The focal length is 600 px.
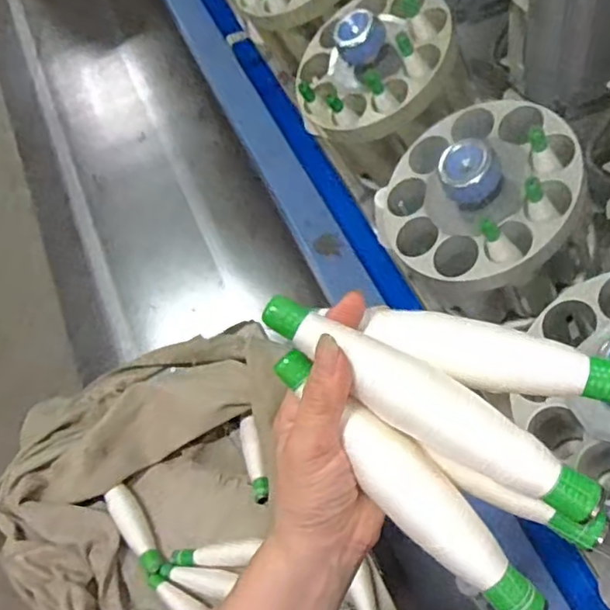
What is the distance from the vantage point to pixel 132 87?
8.090 ft

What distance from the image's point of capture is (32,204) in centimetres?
220.4

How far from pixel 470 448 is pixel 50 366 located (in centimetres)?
166.5

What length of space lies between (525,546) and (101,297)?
1.416m

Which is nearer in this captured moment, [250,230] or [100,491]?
[100,491]

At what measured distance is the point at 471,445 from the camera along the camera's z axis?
0.298 m

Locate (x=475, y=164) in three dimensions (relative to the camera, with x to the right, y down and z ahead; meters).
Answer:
(0.204, -0.162, 0.713)

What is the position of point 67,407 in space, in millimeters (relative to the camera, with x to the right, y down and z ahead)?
(-374, 175, 1037)

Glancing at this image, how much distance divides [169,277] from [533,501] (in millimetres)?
1725

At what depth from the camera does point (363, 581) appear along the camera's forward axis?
74.8cm

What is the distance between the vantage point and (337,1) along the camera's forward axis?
1096mm

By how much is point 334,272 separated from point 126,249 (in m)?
0.825

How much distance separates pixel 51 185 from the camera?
7.348 ft

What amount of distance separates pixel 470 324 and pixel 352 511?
0.401 feet

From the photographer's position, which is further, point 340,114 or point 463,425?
point 340,114

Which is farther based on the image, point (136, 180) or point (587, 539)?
point (136, 180)

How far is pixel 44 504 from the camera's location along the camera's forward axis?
88.4 centimetres

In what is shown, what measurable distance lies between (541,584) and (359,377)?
33.94 inches

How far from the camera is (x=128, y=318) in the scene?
1.861 meters

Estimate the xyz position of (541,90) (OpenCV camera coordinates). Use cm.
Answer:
(37.7, -33.4, 95.7)

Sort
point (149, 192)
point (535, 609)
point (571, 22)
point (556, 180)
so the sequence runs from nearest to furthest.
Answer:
point (535, 609), point (556, 180), point (571, 22), point (149, 192)

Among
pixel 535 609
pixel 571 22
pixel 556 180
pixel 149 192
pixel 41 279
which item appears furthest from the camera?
pixel 149 192

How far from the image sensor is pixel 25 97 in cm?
247.8
